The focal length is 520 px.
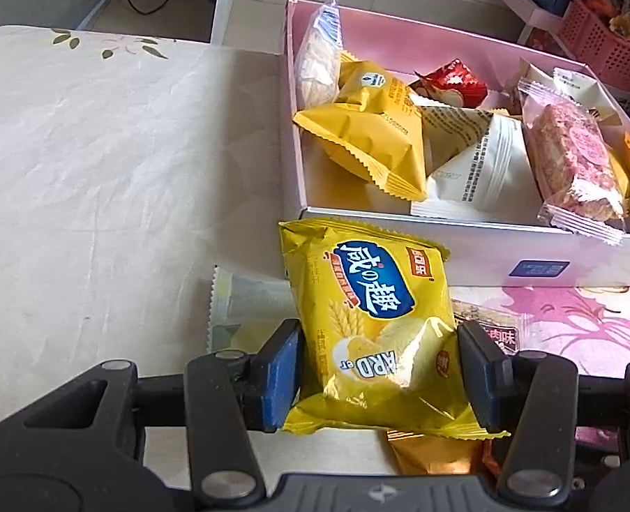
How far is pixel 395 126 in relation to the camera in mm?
244

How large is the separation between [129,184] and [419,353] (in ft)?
0.555

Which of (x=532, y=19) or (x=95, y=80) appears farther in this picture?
(x=532, y=19)

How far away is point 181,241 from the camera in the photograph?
0.763ft

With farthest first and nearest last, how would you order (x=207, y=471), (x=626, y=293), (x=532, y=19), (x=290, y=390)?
1. (x=532, y=19)
2. (x=626, y=293)
3. (x=290, y=390)
4. (x=207, y=471)

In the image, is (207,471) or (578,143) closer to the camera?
(207,471)

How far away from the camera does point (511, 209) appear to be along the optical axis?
255 millimetres

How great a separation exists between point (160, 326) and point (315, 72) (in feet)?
0.494

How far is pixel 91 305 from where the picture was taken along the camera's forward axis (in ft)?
0.665

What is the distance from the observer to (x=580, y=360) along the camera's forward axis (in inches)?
9.20

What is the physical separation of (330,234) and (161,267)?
3.58 inches

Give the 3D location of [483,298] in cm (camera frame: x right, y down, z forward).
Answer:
(8.2, 2.2, 24.7)

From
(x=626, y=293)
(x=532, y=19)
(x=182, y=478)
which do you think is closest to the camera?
(x=182, y=478)

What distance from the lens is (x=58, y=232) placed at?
0.219 metres

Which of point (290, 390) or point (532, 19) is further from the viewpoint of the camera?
point (532, 19)

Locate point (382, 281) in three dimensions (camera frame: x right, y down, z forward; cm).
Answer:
(2.1, 0.8, 15.9)

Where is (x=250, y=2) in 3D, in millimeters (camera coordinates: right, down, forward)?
(-156, -554, 1049)

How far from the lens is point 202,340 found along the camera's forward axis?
0.206m

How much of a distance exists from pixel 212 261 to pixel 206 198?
38 millimetres

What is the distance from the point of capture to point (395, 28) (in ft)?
1.098

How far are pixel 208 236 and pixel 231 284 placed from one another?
0.032 metres

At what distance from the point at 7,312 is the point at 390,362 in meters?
0.157

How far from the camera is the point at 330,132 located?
0.784 feet
